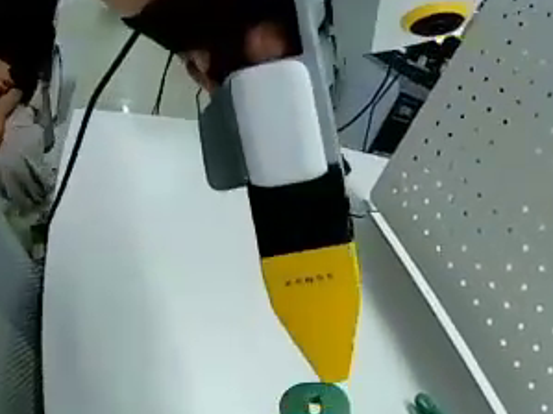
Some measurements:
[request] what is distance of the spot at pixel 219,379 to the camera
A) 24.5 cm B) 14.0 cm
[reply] A
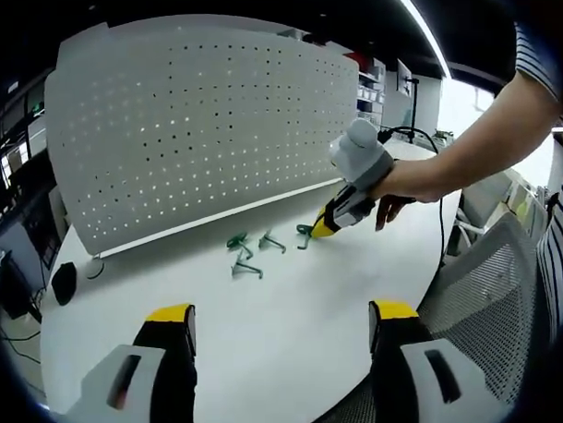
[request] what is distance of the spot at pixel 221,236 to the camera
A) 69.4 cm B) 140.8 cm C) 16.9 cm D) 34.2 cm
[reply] D
